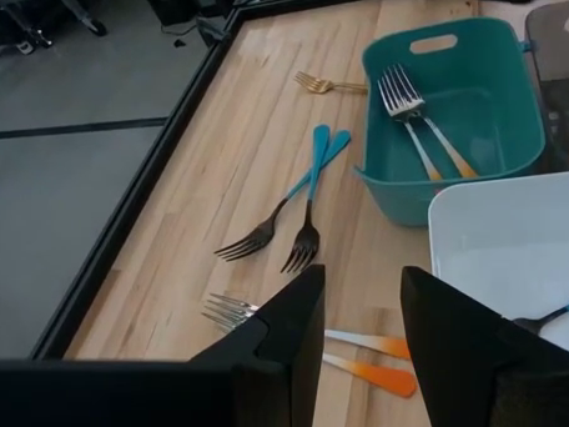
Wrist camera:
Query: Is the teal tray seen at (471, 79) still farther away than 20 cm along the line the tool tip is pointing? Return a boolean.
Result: true
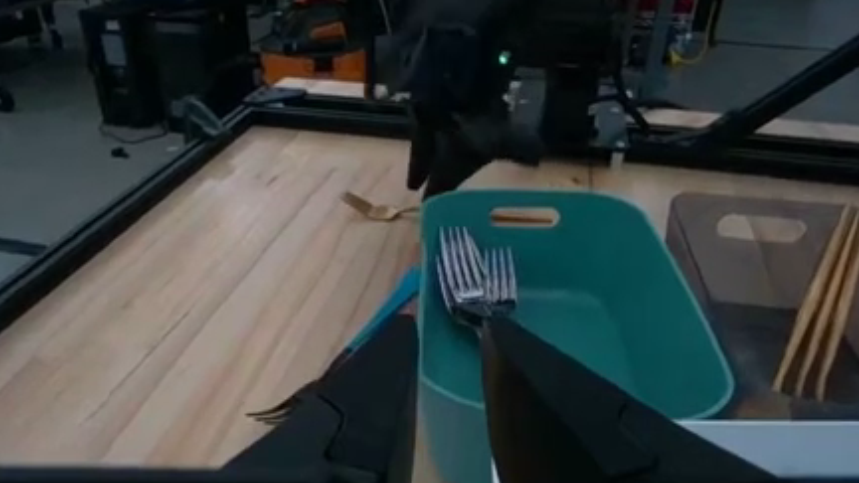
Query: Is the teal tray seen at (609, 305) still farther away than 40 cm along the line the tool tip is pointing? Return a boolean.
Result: false
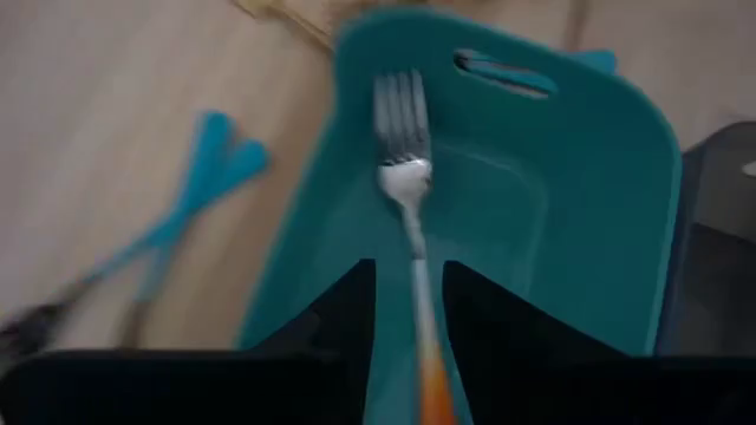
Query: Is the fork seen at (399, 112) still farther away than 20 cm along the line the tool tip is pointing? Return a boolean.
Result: false
